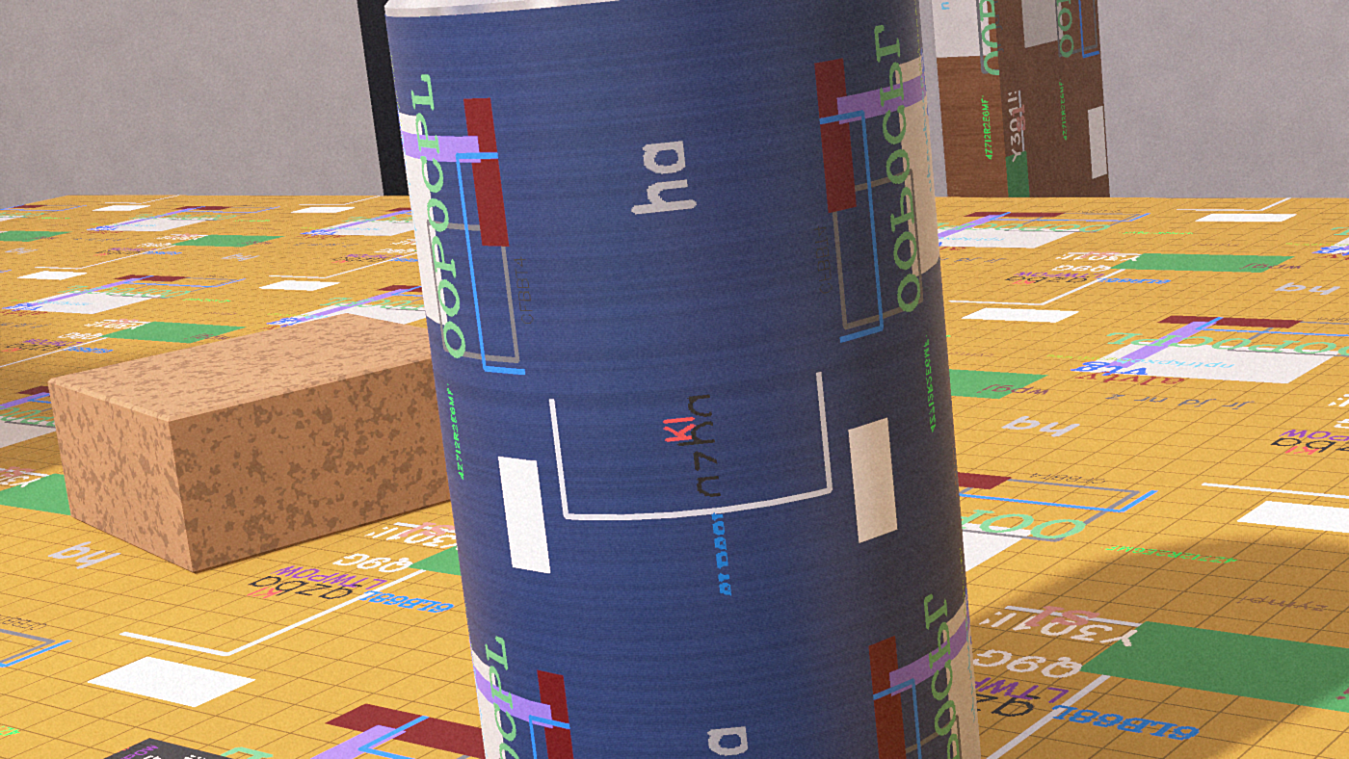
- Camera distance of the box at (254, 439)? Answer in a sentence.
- I'd estimate 45.9 centimetres.
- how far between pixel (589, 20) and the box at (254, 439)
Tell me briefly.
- approx 23.8 centimetres
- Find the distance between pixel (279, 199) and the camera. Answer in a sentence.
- I'd say 107.9 centimetres.
